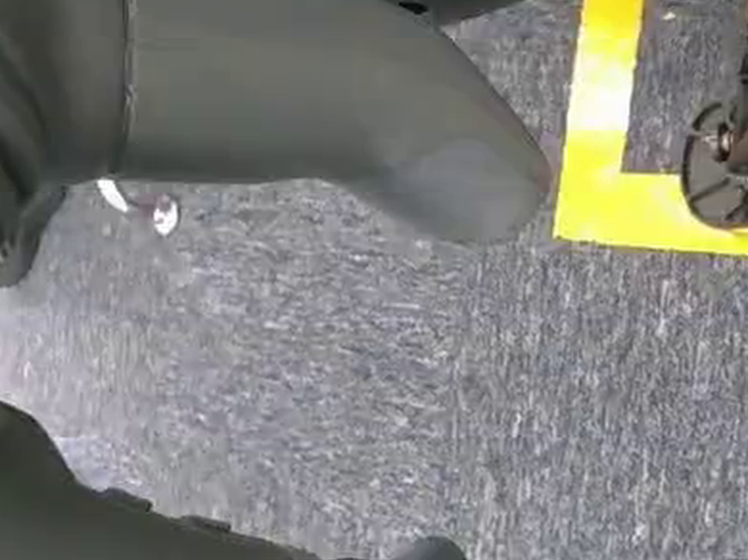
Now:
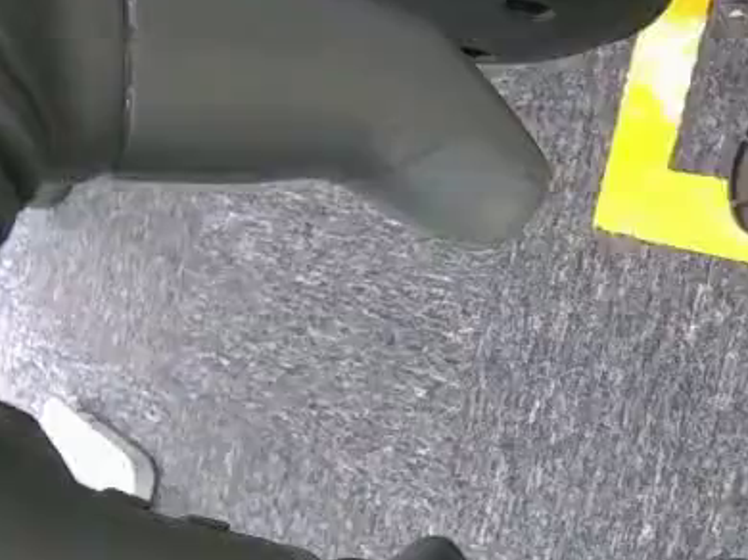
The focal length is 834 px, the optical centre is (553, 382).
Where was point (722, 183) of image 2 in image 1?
[674, 178]
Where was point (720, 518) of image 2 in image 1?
[711, 507]
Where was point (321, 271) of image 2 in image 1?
[290, 314]
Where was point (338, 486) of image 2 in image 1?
[329, 526]
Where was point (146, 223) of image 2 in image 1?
[111, 290]
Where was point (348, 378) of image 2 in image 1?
[327, 417]
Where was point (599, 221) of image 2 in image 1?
[559, 231]
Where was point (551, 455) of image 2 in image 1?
[537, 466]
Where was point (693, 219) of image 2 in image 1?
[650, 217]
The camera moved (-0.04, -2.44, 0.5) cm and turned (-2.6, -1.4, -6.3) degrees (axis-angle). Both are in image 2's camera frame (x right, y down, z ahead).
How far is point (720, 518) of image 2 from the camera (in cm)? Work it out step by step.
Same point in image 1: (711, 507)
Lens distortion: small
Corrected for the turn = (711, 507) rotated by (2.6, 1.4, 6.3) degrees = (719, 487)
Parallax in y = 487 − 518 = -31 px
Pixels from centre = 487 − 382 = 105 px
Depth = (focal length × move down − pixels from centre × move ahead) / parallax = (834 × (-2.44) − 105 × 0.5) / (-31) = (-2034.96 − 52.5) / (-31) = -2087.46 / (-31) = 67.3 cm
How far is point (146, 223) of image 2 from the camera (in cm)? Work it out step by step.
Same point in image 1: (111, 290)
Lens distortion: small
Corrected for the turn = (111, 290) rotated by (2.6, 1.4, 6.3) degrees = (148, 206)
Parallax in y = 206 − 223 = -17 px
Pixels from centre = 206 − 382 = -176 px
Depth = (focal length × move down − pixels from centre × move ahead) / parallax = (834 × (-2.44) − (-176) × 0.5) / (-17) = (-2034.96 − (-88)) / (-17) = -1946.96 / (-17) = 114.5 cm
